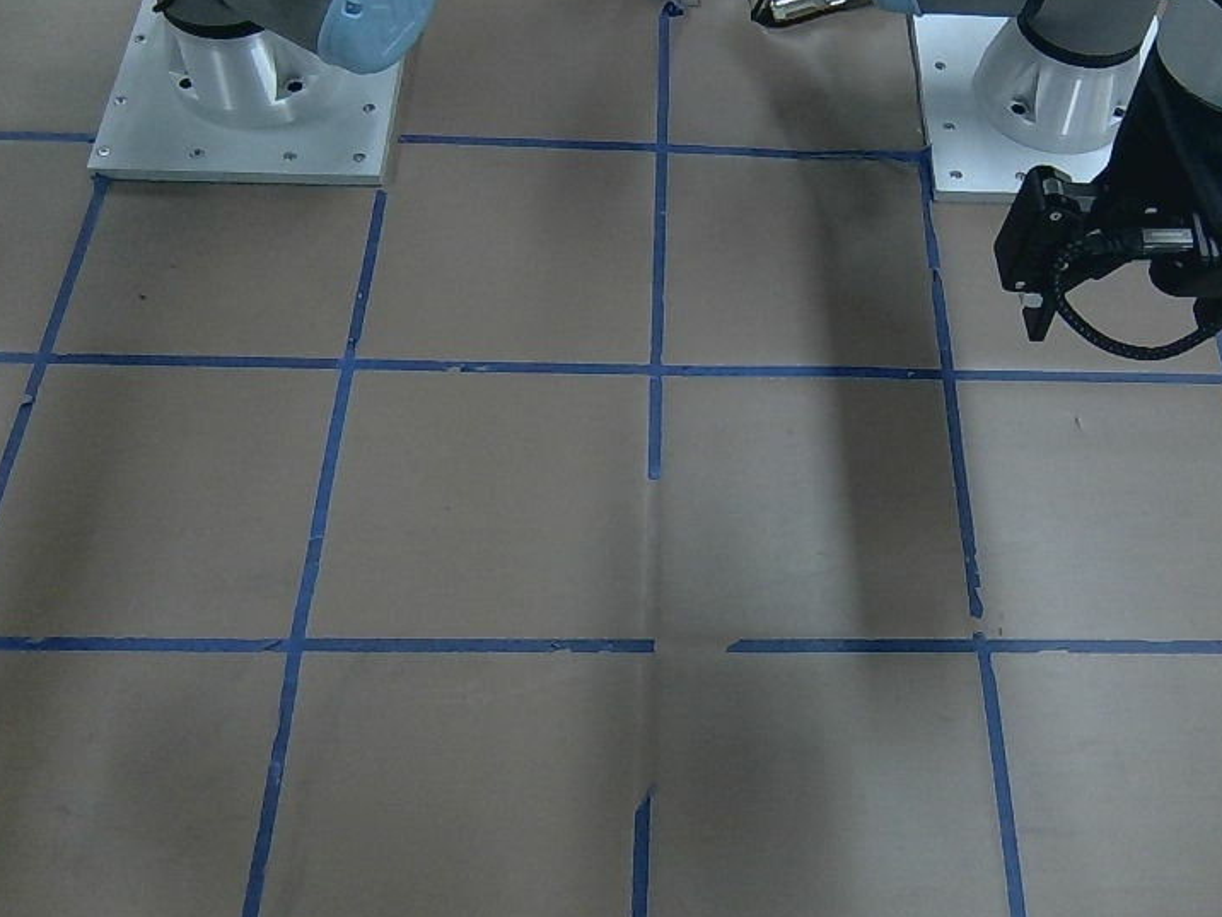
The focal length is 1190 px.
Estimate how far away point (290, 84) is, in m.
1.056
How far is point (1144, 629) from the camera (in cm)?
87.7
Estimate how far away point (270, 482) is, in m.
0.903
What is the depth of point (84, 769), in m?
0.792
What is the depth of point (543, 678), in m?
0.834
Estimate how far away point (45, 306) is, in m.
0.974
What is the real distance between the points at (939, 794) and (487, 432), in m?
0.437
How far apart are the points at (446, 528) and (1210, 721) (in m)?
0.573
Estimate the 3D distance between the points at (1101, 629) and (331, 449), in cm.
59.7
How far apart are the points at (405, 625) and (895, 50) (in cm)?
71.9
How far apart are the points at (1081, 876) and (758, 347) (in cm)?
47.0
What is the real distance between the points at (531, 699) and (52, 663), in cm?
33.4
